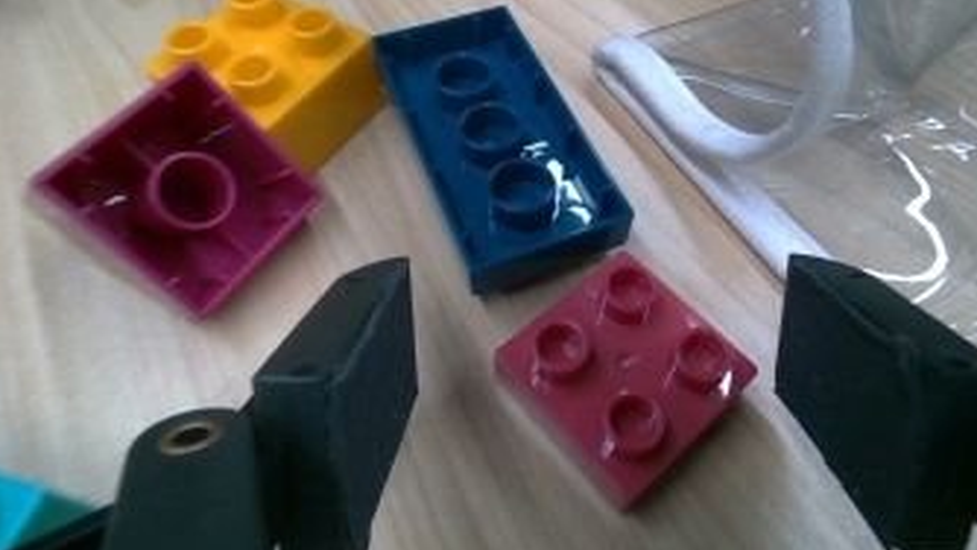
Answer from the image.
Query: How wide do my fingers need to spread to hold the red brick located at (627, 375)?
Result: 0.031 m
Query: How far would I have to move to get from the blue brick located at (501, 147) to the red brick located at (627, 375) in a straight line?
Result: 0.050 m
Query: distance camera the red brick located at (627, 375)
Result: 0.102 m
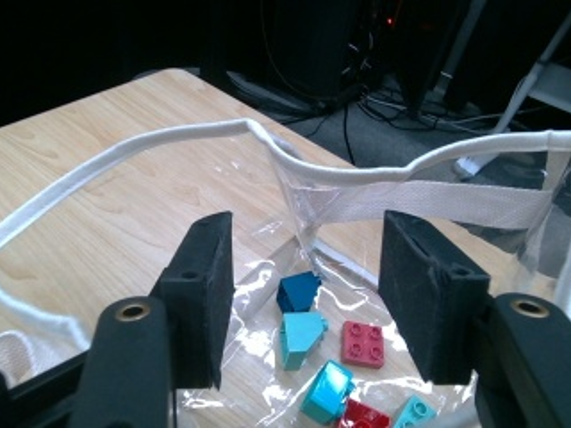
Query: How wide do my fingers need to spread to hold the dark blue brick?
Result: 0.030 m
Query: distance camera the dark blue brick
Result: 0.308 m
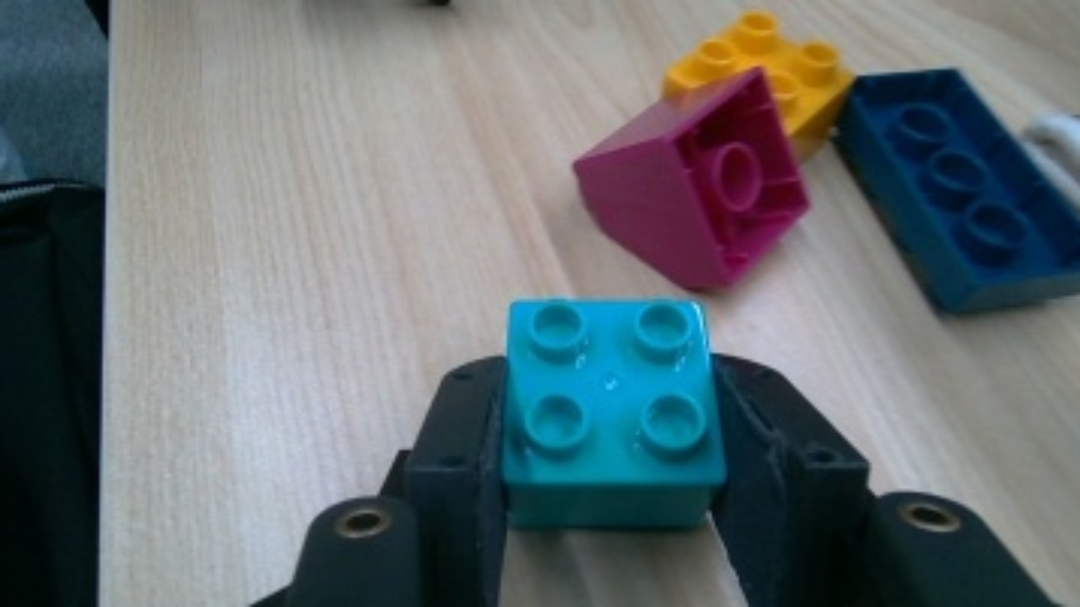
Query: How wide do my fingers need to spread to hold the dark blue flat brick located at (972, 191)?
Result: 0.035 m
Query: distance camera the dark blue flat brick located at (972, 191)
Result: 0.139 m
